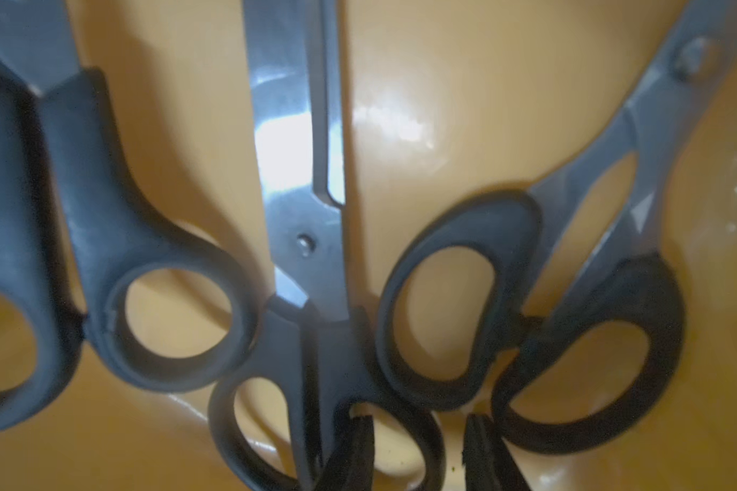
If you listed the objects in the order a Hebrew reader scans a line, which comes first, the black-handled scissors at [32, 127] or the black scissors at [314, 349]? the black scissors
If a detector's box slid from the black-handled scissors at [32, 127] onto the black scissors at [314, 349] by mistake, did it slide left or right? right
